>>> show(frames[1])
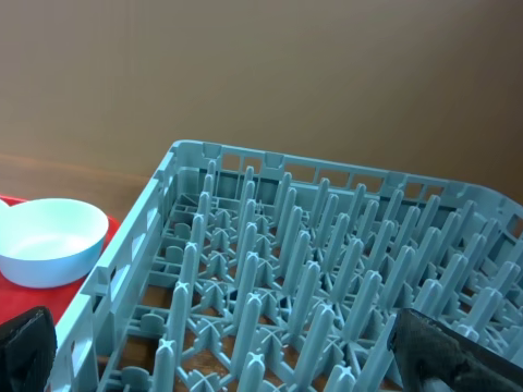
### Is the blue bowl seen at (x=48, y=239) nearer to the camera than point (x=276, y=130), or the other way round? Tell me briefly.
The blue bowl seen at (x=48, y=239), it seems.

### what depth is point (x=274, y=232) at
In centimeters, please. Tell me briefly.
It's roughly 50.4 cm from the lens.

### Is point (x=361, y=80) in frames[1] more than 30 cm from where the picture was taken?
Yes.

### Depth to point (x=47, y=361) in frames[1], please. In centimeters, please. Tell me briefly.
Somewhere near 8.6 cm.

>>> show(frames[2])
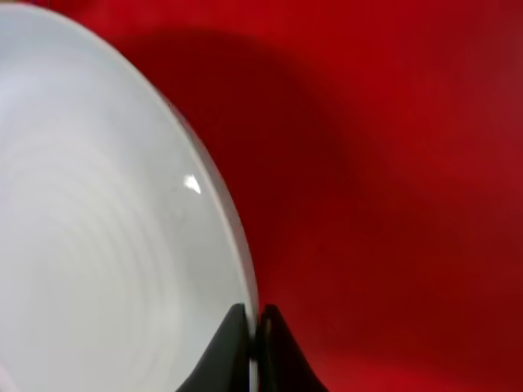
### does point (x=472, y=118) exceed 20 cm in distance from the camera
No.

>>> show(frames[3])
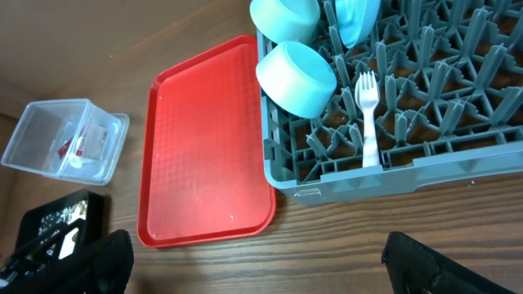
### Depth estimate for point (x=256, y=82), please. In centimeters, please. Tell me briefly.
About 51.7 cm from the camera.

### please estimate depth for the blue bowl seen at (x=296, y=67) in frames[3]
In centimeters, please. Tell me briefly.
Looks like 33.0 cm.

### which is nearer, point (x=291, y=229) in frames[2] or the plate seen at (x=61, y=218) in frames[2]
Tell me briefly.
The plate seen at (x=61, y=218) in frames[2] is closest.

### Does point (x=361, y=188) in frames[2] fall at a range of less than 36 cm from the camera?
Yes.

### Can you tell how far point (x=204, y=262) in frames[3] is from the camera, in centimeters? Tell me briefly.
Estimated at 44.4 cm.

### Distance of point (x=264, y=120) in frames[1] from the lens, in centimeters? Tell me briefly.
59.5 cm.

